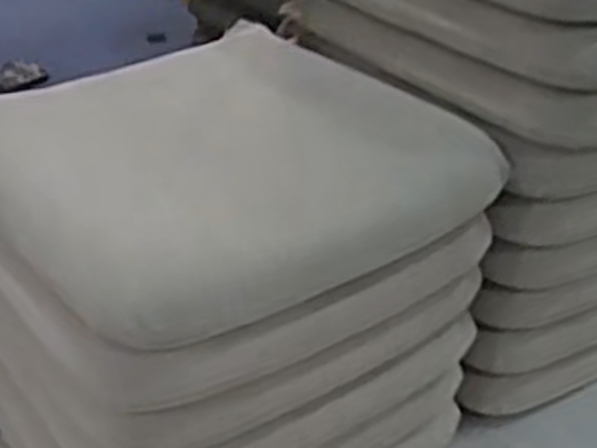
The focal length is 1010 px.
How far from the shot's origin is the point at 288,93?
3.327 feet

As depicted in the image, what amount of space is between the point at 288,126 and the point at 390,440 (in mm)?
345

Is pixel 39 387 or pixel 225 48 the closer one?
pixel 39 387

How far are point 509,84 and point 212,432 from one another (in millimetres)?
432

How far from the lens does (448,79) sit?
3.436 ft

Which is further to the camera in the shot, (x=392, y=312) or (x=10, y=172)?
(x=392, y=312)

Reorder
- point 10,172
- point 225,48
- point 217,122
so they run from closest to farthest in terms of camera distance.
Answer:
point 10,172
point 217,122
point 225,48

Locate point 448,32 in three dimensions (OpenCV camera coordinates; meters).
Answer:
(0.150, -0.193, 1.022)

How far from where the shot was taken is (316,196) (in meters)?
0.844

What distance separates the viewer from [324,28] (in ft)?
3.782

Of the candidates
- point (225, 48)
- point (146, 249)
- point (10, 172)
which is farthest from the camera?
point (225, 48)

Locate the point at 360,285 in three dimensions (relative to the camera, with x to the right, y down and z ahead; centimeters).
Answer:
(5.2, 5.2, 88.8)

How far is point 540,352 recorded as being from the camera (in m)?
1.147

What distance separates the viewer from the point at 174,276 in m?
0.742

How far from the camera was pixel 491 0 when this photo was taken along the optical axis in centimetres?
96.1

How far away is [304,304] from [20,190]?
0.852ft

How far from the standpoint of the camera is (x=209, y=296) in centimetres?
76.3

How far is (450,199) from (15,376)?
0.455 metres

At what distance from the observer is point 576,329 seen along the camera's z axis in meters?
1.155

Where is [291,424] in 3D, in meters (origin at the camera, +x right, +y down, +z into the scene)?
(-0.008, 0.182, 0.933)

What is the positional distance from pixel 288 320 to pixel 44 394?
0.244m

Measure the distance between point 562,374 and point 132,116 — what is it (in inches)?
22.79

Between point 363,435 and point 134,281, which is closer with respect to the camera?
point 134,281
